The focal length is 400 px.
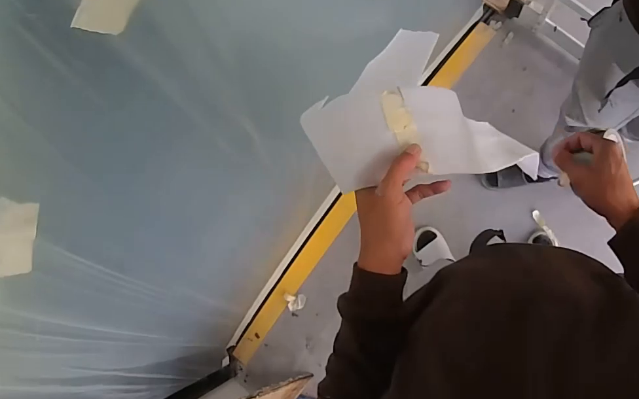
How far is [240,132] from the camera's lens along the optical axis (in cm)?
75.7

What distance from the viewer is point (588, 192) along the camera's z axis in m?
0.358

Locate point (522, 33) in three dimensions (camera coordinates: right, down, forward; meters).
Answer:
(0.689, -0.607, 1.209)

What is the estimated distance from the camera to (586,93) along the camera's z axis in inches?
26.46

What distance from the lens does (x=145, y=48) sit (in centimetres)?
46.3

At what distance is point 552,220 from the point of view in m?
1.164

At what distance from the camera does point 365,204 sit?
1.332 ft

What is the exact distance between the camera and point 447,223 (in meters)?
1.280

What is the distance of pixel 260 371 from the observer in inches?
63.01

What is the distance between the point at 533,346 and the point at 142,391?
1.165 m

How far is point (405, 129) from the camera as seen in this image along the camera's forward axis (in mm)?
408

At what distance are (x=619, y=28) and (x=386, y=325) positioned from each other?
0.584 metres

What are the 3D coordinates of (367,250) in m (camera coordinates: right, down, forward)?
(0.049, 0.051, 0.405)

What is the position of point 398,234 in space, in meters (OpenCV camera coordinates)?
(0.079, 0.035, 0.398)
